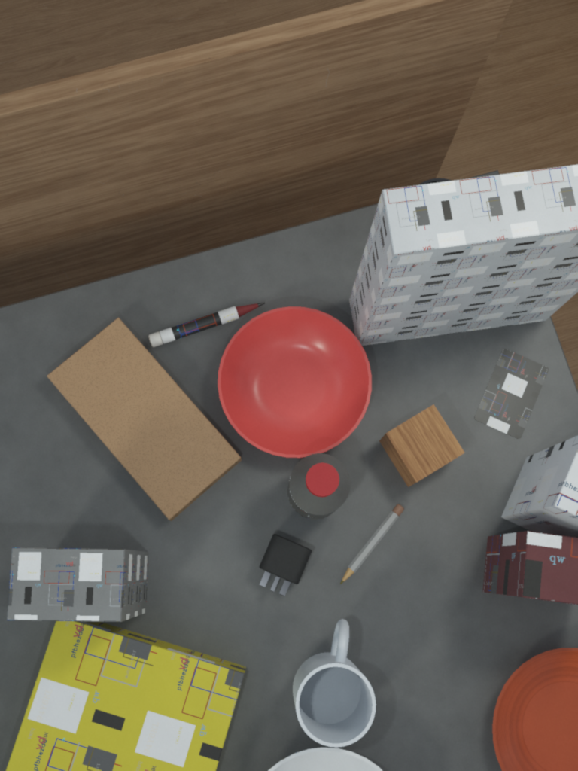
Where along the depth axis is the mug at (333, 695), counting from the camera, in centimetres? 93.1
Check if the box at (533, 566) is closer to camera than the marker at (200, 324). Yes.
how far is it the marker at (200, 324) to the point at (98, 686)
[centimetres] 37.7
